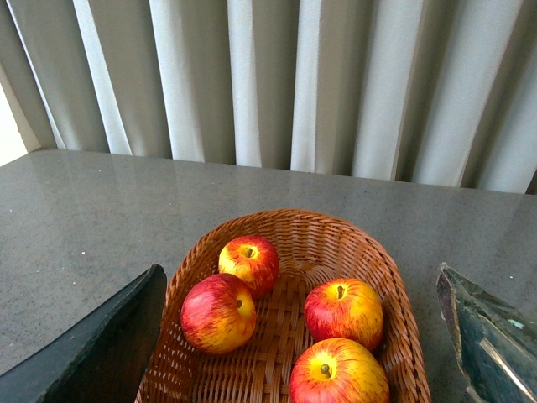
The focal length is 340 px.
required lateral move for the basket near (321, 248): right
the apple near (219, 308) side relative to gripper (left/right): left
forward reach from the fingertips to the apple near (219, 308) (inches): 5
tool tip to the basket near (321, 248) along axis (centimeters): 28
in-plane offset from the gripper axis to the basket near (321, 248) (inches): 2 to the right and 8 down
